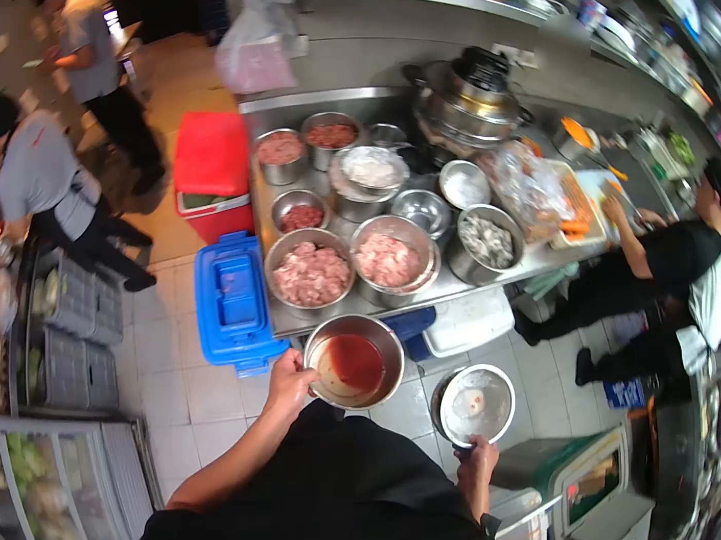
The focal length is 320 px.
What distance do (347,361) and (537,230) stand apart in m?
0.641

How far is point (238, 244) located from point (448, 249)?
73.5 cm

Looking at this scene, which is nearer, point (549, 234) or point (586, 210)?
point (549, 234)

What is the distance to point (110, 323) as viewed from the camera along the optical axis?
133.9 cm

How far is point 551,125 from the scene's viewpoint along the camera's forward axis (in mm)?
1204

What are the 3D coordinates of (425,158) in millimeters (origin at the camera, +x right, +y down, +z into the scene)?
(222, -371, 986)

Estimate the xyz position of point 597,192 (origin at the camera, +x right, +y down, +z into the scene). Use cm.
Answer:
(125.7, -40.0, 126.5)

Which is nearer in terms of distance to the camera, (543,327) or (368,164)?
(368,164)

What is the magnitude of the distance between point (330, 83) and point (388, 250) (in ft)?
1.879

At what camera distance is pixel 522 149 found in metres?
0.806

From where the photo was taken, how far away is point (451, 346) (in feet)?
4.286

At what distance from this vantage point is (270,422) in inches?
16.82

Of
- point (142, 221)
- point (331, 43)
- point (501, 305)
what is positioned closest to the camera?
point (331, 43)

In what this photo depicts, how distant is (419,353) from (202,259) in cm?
118.5

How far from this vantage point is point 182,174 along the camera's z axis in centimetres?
88.5

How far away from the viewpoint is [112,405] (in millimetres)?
1262

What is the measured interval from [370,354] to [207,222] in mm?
841

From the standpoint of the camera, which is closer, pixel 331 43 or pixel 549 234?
pixel 331 43

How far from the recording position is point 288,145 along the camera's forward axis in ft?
2.885

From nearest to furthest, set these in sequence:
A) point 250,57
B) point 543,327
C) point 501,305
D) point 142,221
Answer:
1. point 250,57
2. point 501,305
3. point 142,221
4. point 543,327

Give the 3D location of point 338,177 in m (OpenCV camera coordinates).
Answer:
(-0.054, -0.236, 0.777)

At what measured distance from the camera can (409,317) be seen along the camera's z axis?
107.0 centimetres

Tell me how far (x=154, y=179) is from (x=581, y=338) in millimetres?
3402
